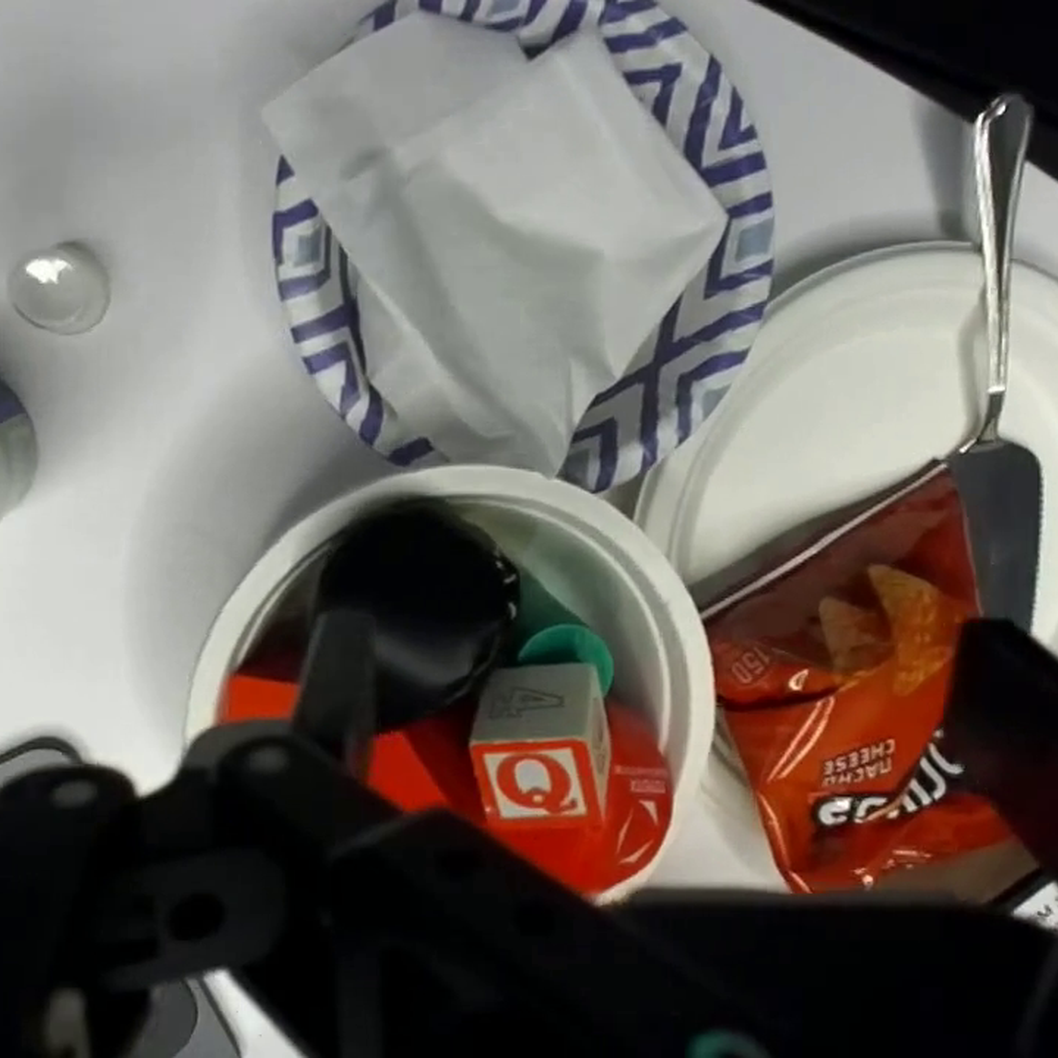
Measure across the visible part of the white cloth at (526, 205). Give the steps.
Real span ≈ 10.0 cm
Opposite edges: (360, 325), (650, 116)
Span in pixels = sqrt((650 - 360)^2 + (325 - 116)^2) = 357 px
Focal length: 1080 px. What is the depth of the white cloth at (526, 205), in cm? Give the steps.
Distance from the camera = focal length * real span / span in pixels = 1080 * 10.0 / 357 = 30.3 cm
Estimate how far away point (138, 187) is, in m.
0.307
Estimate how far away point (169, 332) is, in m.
0.317
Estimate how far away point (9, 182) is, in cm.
29.9
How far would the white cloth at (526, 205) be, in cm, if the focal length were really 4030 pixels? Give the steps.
Distance from the camera = focal length * real span / span in pixels = 4030 * 10.0 / 357 = 112.9 cm
